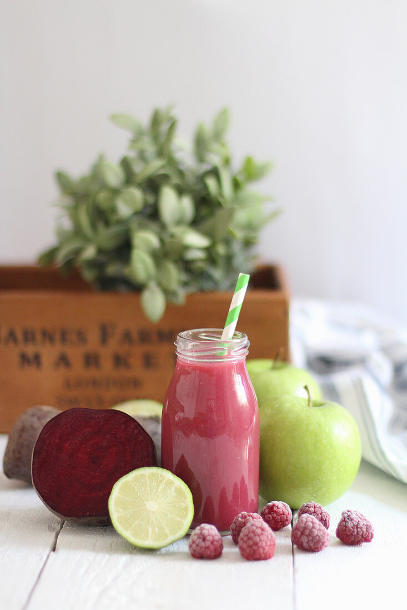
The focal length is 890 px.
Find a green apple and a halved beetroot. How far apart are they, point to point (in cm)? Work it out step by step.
Green apple: pixel (306, 451), depth ≈ 58.6 cm
Halved beetroot: pixel (86, 459), depth ≈ 58.1 cm
Offset across the image ≈ 14.3 cm
Depth offset = 58.6 − 58.1 = 0.5 cm
Straight-line distance = √(offset across the image² + depth offset²) = √(14.3² + 0.5²) = 14.3 cm
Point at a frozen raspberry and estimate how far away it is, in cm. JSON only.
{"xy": [256, 540], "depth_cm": 53.3}
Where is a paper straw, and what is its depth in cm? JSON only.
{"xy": [235, 306], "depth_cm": 56.7}
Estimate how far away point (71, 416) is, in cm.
59.0
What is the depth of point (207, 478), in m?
0.56
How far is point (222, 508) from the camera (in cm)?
56.8
